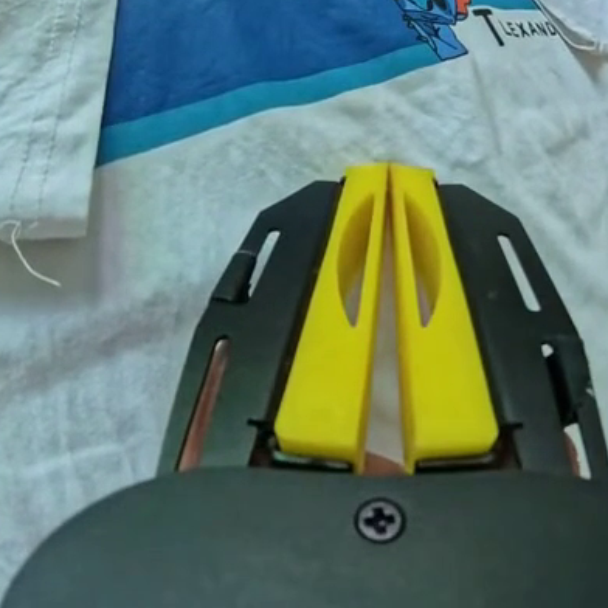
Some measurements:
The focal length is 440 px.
Query: Check whether the distance from the camera to the surface at (48, 411) exceeds 8 cm.
Result: Yes
Query: How far back from the lens is the surface at (202, 34)? Tell me briefly.
Result: Looks like 17 cm.
Query: need distance the surface at (202, 34) to the surface at (138, 67)
Answer in a sentence.
Result: I get 3 cm.
